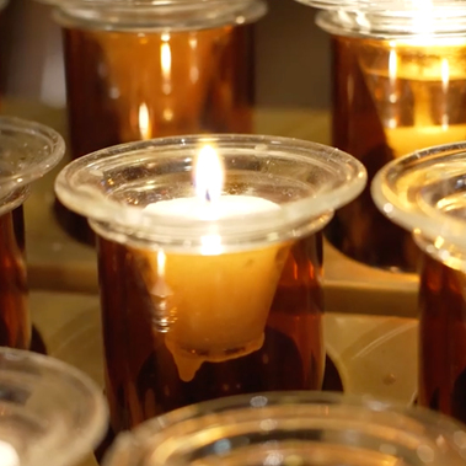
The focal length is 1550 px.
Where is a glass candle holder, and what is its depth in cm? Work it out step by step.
Pixel: (208, 263)
Opposite edges: (164, 411), (247, 135)
Apparent span = √((247 - 164)² + (411 - 135)²) = 288 px
Actual span ≈ 6.9 cm
Depth = focal length × actual span / apparent span = 1550 × 6.9 / 288 = 37.1 cm
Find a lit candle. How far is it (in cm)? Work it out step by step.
Pixel: (210, 278)
Opposite edges: (191, 379), (215, 153)
Apparent span = √((215 - 191)² + (379 - 153)²) = 227 px
Actual span ≈ 5.4 cm
Depth = focal length × actual span / apparent span = 1550 × 5.4 / 227 = 36.9 cm
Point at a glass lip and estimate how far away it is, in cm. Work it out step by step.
Pixel: (220, 225)
Opposite edges: (55, 193), (365, 181)
Apparent span = √((365 - 55)² + (193 - 181)²) = 310 px
Actual span ≈ 7.2 cm
Depth = focal length × actual span / apparent span = 1550 × 7.2 / 310 = 36.0 cm
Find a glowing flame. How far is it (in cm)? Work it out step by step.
Pixel: (208, 175)
Opposite edges: (208, 144), (209, 202)
Apparent span = √((209 - 208)² + (202 - 144)²) = 58 px
Actual span ≈ 1.5 cm
Depth = focal length × actual span / apparent span = 1550 × 1.5 / 58 = 40.1 cm
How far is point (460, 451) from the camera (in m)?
0.314
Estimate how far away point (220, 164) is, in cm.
40.3
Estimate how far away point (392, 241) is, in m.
0.455
